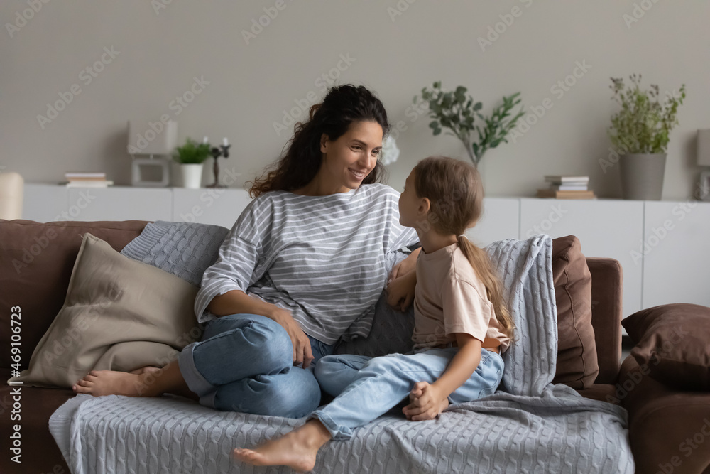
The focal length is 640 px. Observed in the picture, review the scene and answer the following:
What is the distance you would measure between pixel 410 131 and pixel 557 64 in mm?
968

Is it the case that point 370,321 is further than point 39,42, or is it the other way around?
point 39,42

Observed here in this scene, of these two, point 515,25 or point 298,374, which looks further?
point 515,25

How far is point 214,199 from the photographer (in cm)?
373

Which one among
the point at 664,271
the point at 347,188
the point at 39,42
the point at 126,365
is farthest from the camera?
the point at 39,42

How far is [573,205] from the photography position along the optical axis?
11.6 ft

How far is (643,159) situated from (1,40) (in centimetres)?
404

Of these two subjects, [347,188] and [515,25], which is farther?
[515,25]

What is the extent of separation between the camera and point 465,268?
5.24 ft

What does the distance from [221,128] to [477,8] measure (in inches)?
69.3

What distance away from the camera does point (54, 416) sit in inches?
58.2

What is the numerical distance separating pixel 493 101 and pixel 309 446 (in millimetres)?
3030

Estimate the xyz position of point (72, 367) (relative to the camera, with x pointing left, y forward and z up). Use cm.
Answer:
(75, 169, -34)

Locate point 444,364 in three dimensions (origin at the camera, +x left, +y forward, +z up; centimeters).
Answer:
(-22, 155, -31)

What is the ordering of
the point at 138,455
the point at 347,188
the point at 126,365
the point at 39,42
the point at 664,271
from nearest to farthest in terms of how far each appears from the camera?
the point at 138,455 → the point at 126,365 → the point at 347,188 → the point at 664,271 → the point at 39,42

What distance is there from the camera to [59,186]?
150 inches

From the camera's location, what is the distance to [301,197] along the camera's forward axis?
198 centimetres

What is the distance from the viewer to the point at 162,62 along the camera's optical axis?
4.10 metres

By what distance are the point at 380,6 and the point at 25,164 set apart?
2.55 metres

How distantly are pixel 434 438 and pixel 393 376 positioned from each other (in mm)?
172

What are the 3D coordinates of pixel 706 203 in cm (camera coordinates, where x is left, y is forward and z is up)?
(-190, 346, 18)

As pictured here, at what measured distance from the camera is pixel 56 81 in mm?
4180

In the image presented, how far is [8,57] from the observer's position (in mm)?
4191
